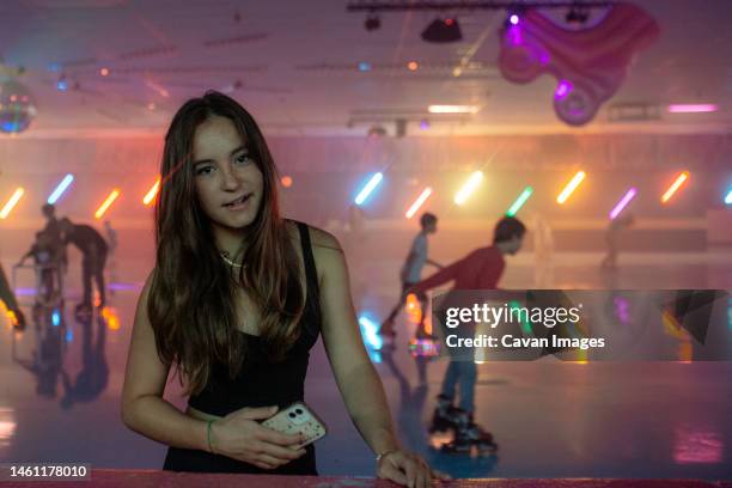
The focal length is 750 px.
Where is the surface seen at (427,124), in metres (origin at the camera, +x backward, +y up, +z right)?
(-15.60, 2.49, 1.29)

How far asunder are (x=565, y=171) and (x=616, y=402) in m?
15.0

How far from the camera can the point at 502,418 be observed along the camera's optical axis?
4215 millimetres

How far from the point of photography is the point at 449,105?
543 inches

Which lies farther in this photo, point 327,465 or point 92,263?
point 92,263

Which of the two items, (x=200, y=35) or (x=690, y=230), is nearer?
(x=200, y=35)

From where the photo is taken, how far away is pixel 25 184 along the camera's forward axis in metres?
19.0

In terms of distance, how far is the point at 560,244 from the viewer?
19.6m

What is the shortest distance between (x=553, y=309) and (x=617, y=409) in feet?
3.59

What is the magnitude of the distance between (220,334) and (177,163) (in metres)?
0.26

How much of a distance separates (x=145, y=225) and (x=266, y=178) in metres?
18.7

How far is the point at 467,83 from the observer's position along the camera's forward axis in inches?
446

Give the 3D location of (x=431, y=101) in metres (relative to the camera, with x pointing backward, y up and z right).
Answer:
(-13.23, 2.53, 1.16)

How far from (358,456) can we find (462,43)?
6.50m

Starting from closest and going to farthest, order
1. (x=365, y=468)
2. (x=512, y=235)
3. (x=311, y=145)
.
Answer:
(x=365, y=468), (x=512, y=235), (x=311, y=145)

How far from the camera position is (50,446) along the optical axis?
12.0 feet

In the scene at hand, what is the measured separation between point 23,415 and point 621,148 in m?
16.5

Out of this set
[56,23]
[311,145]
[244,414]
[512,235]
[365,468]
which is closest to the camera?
[244,414]

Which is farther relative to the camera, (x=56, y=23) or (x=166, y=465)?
(x=56, y=23)

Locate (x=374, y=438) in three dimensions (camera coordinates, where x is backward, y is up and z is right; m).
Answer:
(-1.08, -0.28, 0.01)

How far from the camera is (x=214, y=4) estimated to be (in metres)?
7.18

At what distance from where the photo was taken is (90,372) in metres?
5.44

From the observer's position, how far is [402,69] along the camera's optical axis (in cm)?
1040
